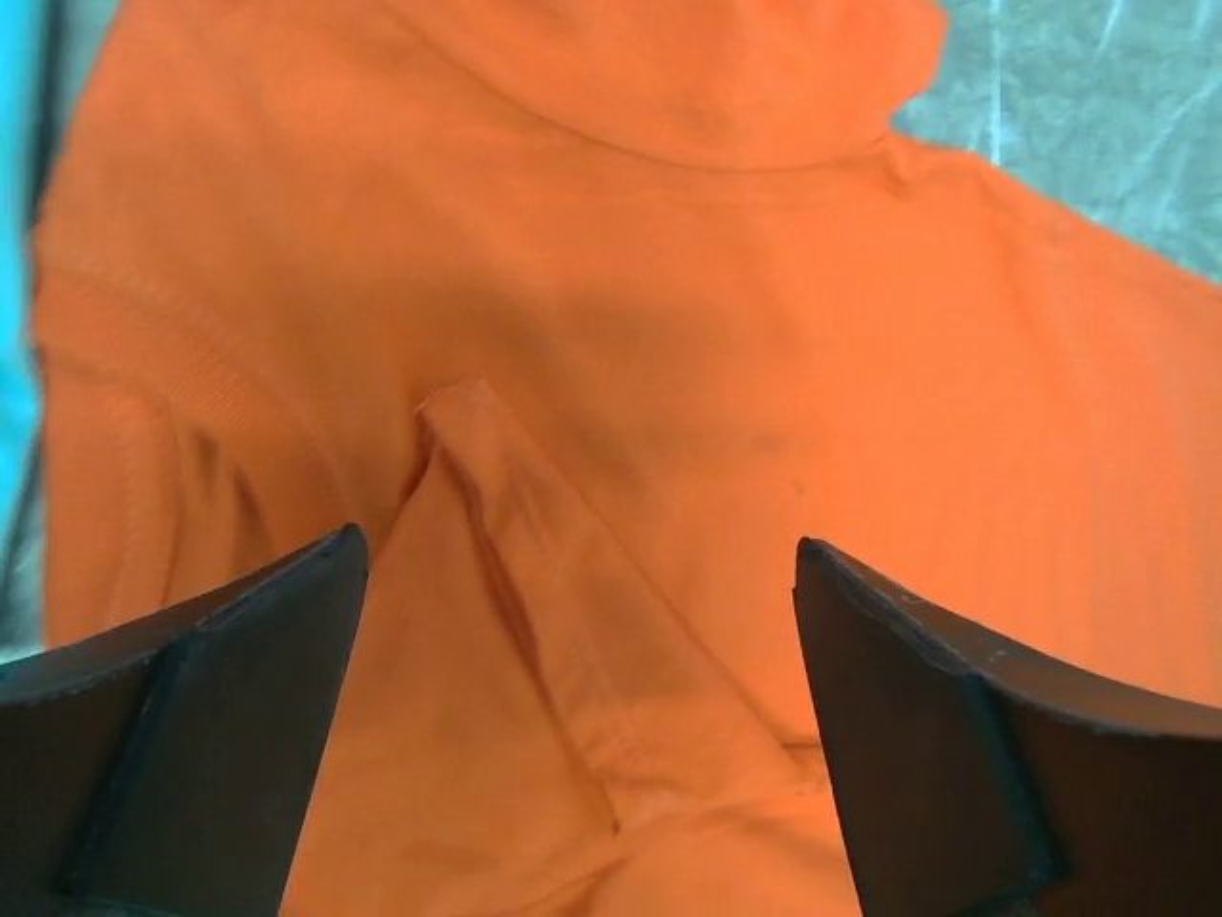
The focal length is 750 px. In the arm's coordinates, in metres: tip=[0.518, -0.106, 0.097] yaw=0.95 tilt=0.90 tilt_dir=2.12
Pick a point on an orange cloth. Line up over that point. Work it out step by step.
Orange cloth: pixel (587, 297)
Spot straight below the gripper: (473, 504)
Gap right in the picture ≈ 0.034 m
Gap up in the picture ≈ 0.061 m
Picture right, in the arm's axes = (cos(yaw), sin(yaw)) = (cos(0.95), sin(0.95)) = (0.582, 0.813)
Picture up, in the arm's axes = (-sin(yaw), cos(yaw)) = (-0.813, 0.582)
Move = gap right × picture right + gap up × picture up = 0.034 × (0.582, 0.813) + 0.061 × (-0.813, 0.582) = (-0.030, 0.063) m
New position = tip + move = (0.518, -0.106) + (-0.030, 0.063) = (0.488, -0.043) m
Distance to move = √((-0.030)² + 0.063²) = 0.070 m
Lined up already (within 0.02 m)? 0.070 ≥ 0.02, so no
